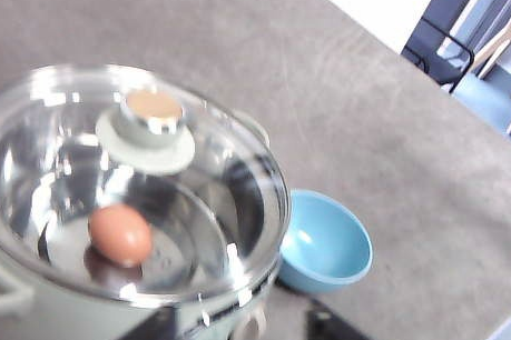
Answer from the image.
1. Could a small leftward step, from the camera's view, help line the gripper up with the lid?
yes
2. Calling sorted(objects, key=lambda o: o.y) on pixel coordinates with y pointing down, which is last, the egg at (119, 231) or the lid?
the egg
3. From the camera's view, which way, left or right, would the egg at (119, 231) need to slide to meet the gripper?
right
